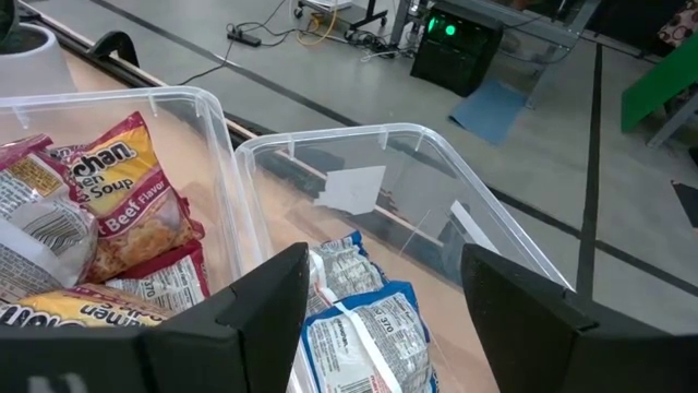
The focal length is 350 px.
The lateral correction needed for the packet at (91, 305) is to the left.
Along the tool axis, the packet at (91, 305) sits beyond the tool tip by 7 centimetres.
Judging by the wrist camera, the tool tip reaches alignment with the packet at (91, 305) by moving down.
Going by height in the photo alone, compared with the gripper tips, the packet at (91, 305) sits lower.
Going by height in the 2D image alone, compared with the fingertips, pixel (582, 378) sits lower.
